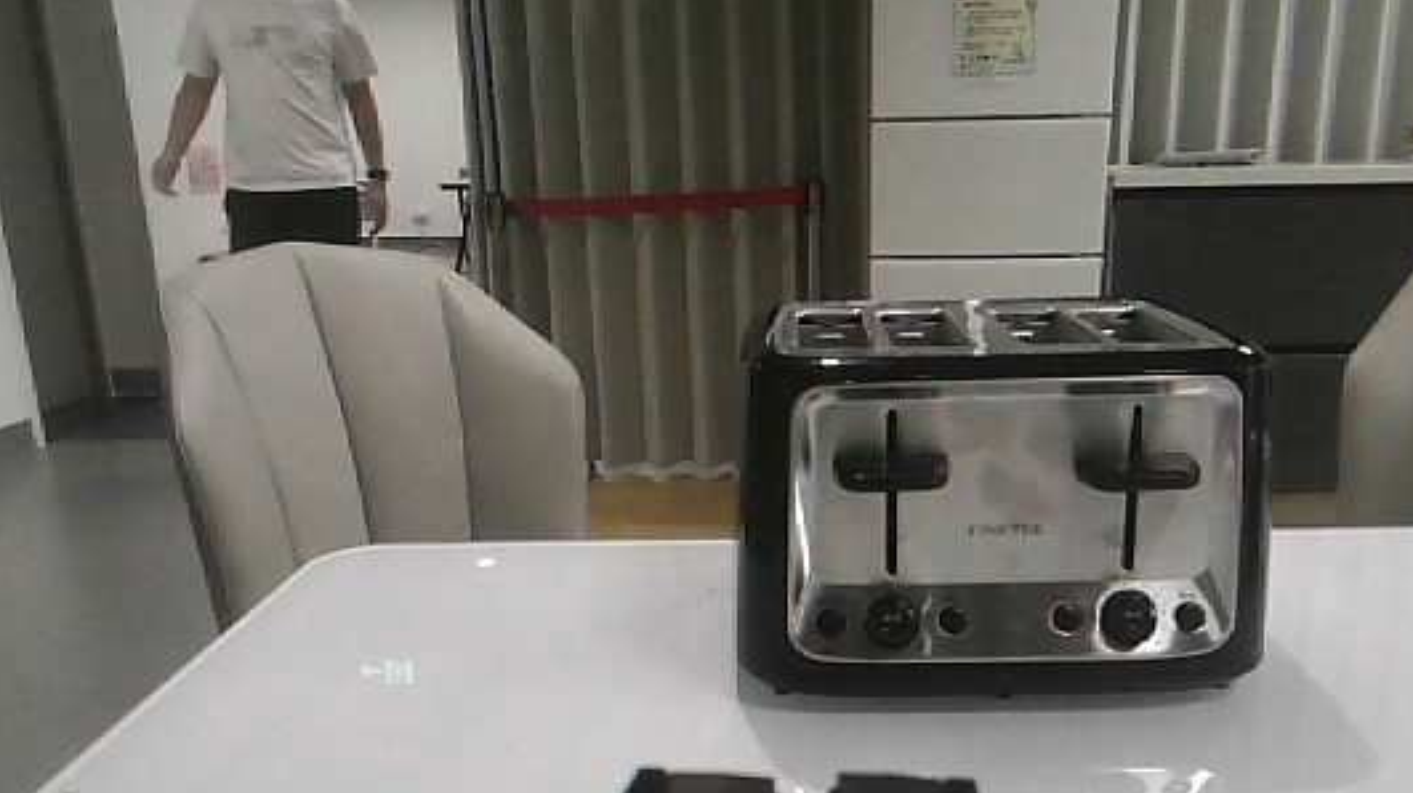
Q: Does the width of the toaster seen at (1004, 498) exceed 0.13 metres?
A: Yes
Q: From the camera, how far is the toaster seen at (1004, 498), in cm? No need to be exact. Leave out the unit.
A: 62
